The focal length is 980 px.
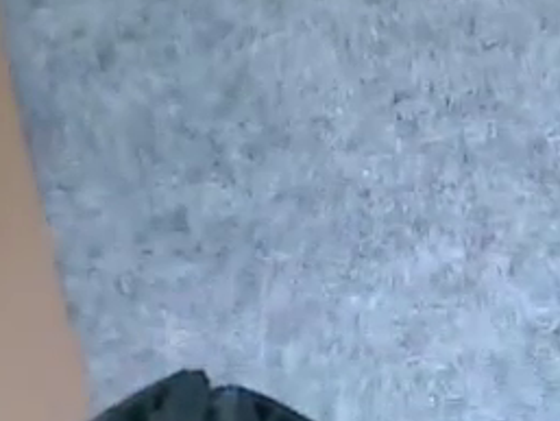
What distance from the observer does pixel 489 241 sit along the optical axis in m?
0.229

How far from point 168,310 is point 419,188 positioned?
0.068 metres

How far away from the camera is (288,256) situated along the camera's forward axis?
237 millimetres

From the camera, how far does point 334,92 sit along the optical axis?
0.231 meters

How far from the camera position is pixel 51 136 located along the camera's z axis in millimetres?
243

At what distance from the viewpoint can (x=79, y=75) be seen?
9.48 inches

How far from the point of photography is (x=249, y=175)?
236 millimetres

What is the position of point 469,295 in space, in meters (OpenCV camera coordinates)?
(0.045, 0.020, 0.231)

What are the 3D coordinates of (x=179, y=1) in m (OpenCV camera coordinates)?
(-0.023, -0.049, 0.235)

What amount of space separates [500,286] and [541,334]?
0.015 meters

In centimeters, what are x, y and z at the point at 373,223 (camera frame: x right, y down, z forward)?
(2.2, 0.3, 23.3)

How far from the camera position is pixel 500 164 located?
0.227 metres

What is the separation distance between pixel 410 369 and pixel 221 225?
0.189ft

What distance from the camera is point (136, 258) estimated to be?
243 millimetres

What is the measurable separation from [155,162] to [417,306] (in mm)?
72

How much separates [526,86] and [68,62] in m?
0.109

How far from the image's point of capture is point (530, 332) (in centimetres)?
23.0
